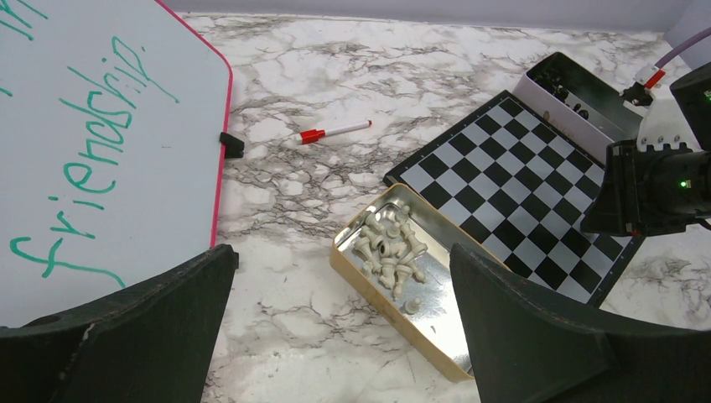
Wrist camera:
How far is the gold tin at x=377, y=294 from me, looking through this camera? 36.2 cm
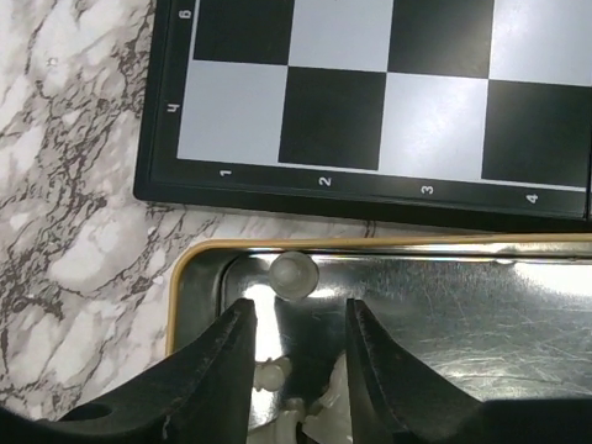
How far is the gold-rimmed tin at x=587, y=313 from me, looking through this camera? 16.4 cm
